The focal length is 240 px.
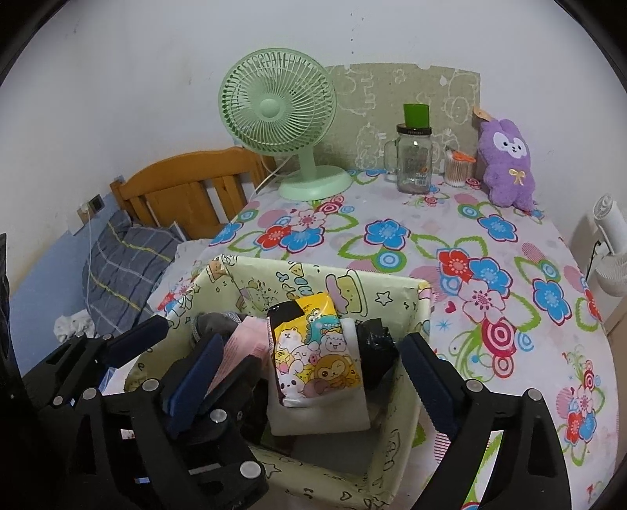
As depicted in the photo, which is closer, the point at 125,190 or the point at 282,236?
the point at 282,236

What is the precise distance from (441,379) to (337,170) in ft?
1.809

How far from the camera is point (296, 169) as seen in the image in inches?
24.85

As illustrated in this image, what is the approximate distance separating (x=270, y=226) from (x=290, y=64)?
0.298 metres

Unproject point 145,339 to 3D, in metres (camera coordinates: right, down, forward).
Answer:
(-0.111, 0.047, 0.129)

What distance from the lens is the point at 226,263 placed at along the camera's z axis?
0.729 ft

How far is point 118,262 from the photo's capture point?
0.753 meters

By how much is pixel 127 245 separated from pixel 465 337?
1120 mm

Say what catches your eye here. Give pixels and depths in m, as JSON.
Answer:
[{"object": "yellow cartoon-animal packet", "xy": [314, 349], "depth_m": 0.145}, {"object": "white soft block", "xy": [314, 416], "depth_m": 0.138}, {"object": "pale yellow cartoon-print fabric bin", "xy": [404, 290], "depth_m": 0.167}, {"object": "pink packet", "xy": [242, 345], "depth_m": 0.180}]

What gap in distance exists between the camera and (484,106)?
1.173 feet

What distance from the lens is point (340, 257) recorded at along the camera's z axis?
343mm

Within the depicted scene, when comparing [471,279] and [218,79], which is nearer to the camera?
[471,279]

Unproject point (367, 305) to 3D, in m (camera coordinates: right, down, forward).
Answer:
(0.045, 0.029, 0.187)

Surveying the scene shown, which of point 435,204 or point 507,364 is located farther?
point 435,204

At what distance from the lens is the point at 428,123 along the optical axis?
0.359 meters

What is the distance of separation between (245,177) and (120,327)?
670mm

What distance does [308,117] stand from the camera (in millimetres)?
350

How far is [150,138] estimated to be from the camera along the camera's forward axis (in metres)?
0.675
